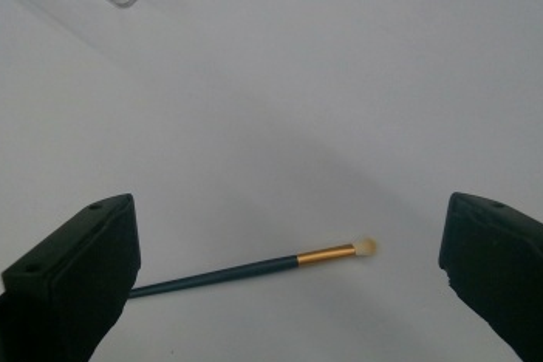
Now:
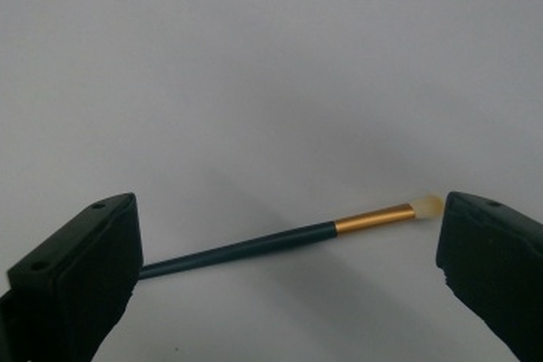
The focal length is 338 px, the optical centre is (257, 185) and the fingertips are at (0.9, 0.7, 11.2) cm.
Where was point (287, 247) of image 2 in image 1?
[261, 273]
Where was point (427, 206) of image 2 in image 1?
[364, 246]
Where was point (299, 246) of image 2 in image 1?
[269, 273]
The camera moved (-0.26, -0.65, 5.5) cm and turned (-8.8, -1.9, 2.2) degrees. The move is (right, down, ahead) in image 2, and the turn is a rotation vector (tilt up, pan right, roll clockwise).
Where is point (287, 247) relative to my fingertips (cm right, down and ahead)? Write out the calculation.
Same point in image 1: (261, 273)
Lens distortion: small
With the camera's turn undone = (261, 273) rotated by (8.8, 1.9, -2.2) degrees = (274, 219)
Shift in y = 219 - 247 = -28 px
Pixels from centre = 219 - 185 = 34 px
Depth = (focal length × move down - pixels from centre × move ahead) / shift = (338 × (-0.65) - 34 × 5.5) / (-28) = (-219.7 - 187) / (-28) = -406.7 / (-28) = 14.5 cm
Right of the camera = (x - centre x) × depth / focal length = (287 - 257) × 14.5 / 338 = 1.3 cm
Down from the camera = (y - centre y) × depth / focal length = (247 - 185) × 14.5 / 338 = 2.7 cm
Offset = (right, down, depth) - fingertips = (1.3, 2.7, 14.5) - (0.9, 0.7, 11.2) = (0.4, 2.0, 3.3) cm
Would closing now pinch that exact spot? no
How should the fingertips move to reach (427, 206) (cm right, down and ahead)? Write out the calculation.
Same point in image 1: (364, 246)
Lens distortion: small
With the camera's turn undone = (364, 246) rotated by (8.8, 1.9, -2.2) degrees = (376, 189)
Shift in x = 376 - 427 = -51 px
Pixels from centre = 376 - 257 = 119 px
Depth = (focal length × move right - pixels from centre × move ahead) / shift = (338 × (-0.26) - 119 × 5.5) / (-51) = (-87.88 - 654.5) / (-51) = -742.38 / (-51) = 14.6 cm
Right of the camera = (x - centre x) × depth / focal length = (427 - 257) × 14.6 / 338 = 7.3 cm
Down from the camera = (y - centre y) × depth / focal length = (206 - 185) × 14.6 / 338 = 0.9 cm
Offset = (right, down, depth) - fingertips = (7.3, 0.9, 14.6) - (0.9, 0.7, 11.2) = (6.4, 0.2, 3.4) cm
Would closing now pinch that exact spot? no
